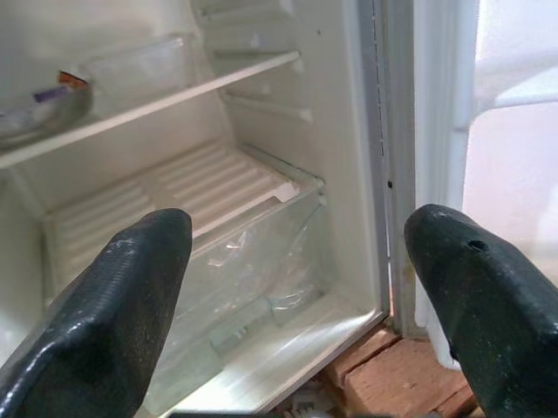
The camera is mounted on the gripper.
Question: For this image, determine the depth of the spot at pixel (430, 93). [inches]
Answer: Its depth is about 11.9in.

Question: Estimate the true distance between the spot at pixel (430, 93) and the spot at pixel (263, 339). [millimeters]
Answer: 453mm

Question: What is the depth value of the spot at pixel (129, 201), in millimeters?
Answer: That's 539mm.

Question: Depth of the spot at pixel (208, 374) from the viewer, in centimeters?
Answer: Somewhere near 54.0cm.

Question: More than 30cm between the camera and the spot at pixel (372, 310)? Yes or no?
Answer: yes

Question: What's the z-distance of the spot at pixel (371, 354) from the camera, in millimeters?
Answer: The spot at pixel (371, 354) sits about 584mm away.

